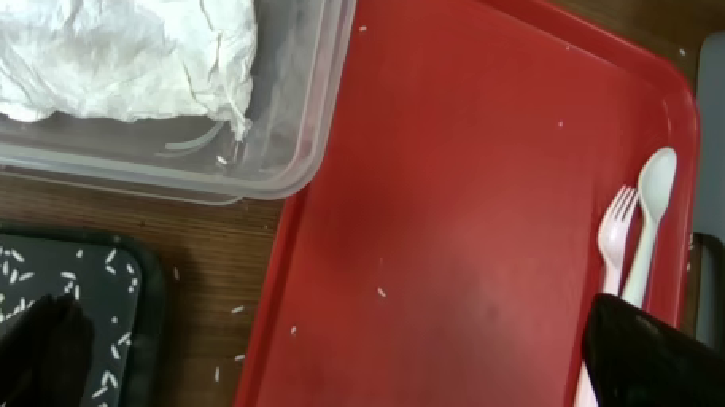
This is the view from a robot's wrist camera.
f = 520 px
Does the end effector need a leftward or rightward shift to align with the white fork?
right
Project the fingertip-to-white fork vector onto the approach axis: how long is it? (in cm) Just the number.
22.0
